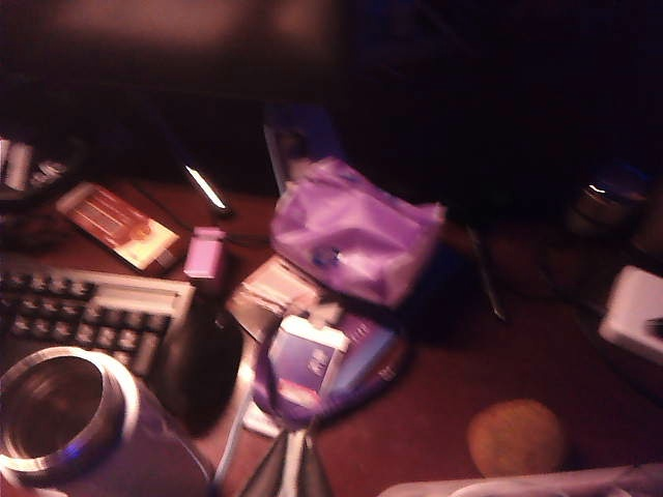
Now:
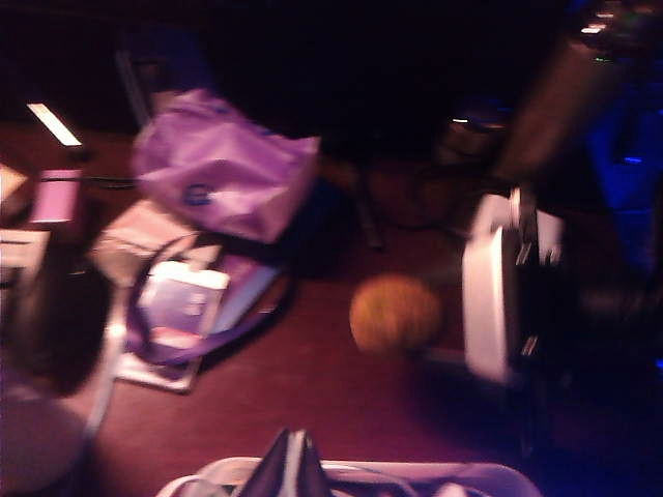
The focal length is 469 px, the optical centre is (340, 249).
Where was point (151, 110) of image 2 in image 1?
[289, 177]
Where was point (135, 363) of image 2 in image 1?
[261, 416]
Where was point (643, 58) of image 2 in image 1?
out of view
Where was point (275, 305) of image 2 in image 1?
[393, 371]
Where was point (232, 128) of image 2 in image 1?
[362, 197]
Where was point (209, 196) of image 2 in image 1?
[337, 259]
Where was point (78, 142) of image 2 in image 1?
[224, 205]
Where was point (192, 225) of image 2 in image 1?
[319, 285]
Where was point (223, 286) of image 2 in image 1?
[343, 345]
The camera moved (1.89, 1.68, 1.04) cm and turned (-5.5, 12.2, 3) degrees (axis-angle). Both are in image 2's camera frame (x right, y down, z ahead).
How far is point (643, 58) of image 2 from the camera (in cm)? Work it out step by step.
In image 1: out of view, so can't triangulate
Estimated depth: about 38.7 cm
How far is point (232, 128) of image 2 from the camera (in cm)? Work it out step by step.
In image 1: (362, 197)
Lens distortion: small
Corrected for the turn = (362, 197) rotated by (5.5, -12.2, -3) degrees = (257, 151)
Parallax in x = 257 - 232 = 25 px
Pixels from centre = 257 - 340 = -83 px
Depth = (focal length * move right - pixels from centre * move ahead) / parallax = (469 * 1.89 - (-83) * 1.04) / 25 = (886.41 - (-86.32)) / 25 = 972.73 / 25 = 38.9 cm
